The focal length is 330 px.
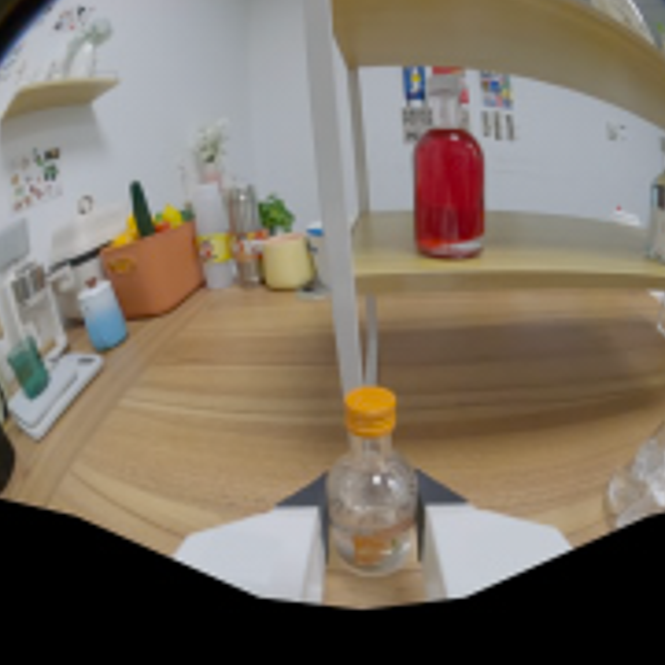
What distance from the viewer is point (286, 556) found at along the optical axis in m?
0.069

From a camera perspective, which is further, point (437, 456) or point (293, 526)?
point (437, 456)

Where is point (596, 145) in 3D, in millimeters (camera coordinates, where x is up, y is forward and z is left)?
(1271, 1322, -1764)

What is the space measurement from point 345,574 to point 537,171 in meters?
2.213

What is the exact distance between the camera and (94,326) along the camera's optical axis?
0.432m

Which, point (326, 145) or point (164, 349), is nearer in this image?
point (326, 145)

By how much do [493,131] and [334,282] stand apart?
79.63 inches

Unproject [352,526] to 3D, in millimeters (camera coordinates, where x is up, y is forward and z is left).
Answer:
(-69, 100, -6)

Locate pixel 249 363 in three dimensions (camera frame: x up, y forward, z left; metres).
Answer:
(-0.039, 0.386, 0.102)

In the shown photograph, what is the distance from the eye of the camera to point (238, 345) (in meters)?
0.430

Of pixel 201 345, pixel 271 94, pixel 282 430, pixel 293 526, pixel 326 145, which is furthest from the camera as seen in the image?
pixel 271 94

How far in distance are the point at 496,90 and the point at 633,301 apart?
1750 mm

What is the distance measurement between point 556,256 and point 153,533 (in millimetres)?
335

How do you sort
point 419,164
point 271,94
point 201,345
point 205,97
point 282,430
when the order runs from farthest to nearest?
1. point 271,94
2. point 205,97
3. point 201,345
4. point 282,430
5. point 419,164

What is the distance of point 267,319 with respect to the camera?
1.610 feet

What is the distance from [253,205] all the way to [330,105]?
1.640 feet

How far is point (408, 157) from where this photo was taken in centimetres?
166.9

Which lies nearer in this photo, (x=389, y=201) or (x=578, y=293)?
(x=578, y=293)

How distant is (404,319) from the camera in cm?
44.2

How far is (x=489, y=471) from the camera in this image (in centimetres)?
21.0

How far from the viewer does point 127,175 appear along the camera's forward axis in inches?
31.49

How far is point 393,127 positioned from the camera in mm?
1591

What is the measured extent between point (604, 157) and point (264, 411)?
252.7 cm
